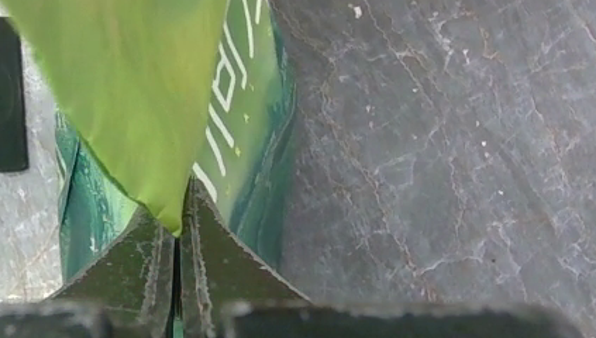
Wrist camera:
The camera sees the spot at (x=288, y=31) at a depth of 40.0 centimeters.
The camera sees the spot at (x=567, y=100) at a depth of 43.0 centimeters.
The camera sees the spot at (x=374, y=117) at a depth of 40.7 centimeters.
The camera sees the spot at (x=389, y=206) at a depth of 40.7 centimeters.
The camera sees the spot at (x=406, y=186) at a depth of 40.9 centimeters.
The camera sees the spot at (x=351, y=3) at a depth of 40.8 centimeters.
